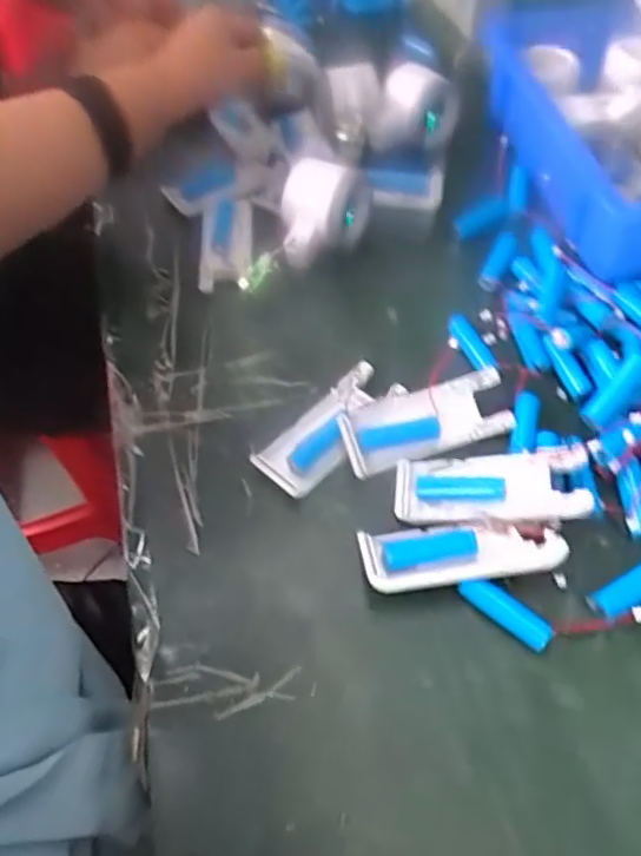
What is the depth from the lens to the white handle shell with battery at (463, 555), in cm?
36.0
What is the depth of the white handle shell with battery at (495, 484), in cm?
37.7
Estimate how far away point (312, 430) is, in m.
0.41
